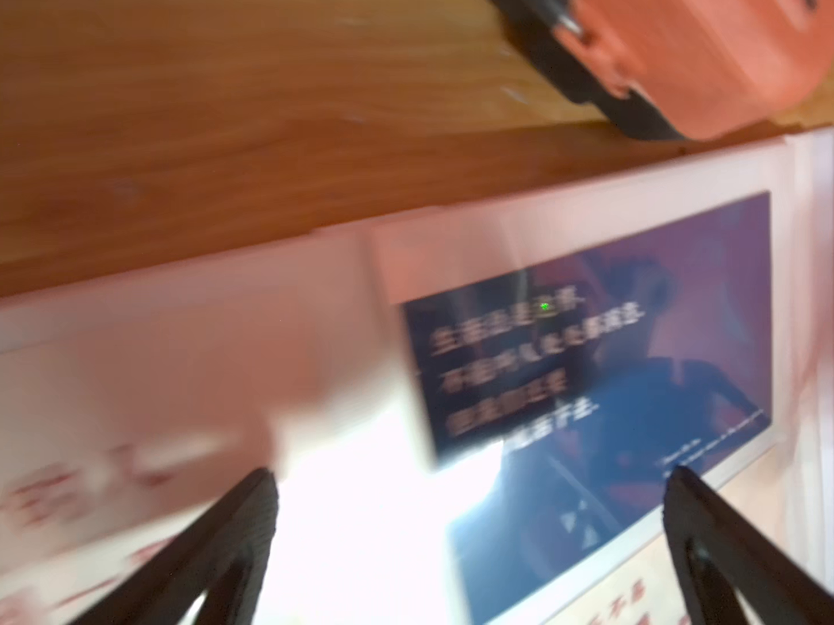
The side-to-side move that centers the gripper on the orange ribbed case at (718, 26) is 0.054 metres to the right.
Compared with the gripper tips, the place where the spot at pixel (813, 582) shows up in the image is lower.
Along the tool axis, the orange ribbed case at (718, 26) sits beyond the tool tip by 0.034 metres.
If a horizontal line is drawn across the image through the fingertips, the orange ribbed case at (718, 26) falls above it.
